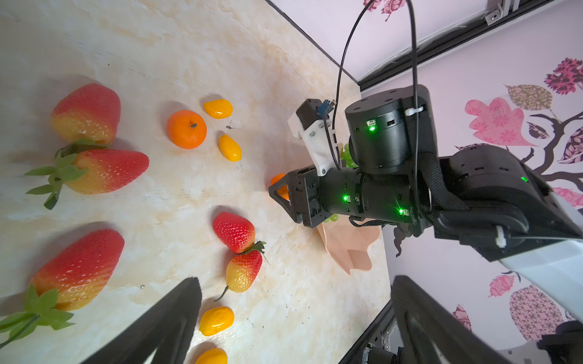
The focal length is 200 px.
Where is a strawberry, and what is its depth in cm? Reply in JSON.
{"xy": [86, 114], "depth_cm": 16.6}
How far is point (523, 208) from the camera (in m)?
0.145
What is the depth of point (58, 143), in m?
0.172
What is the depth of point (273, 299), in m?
0.312
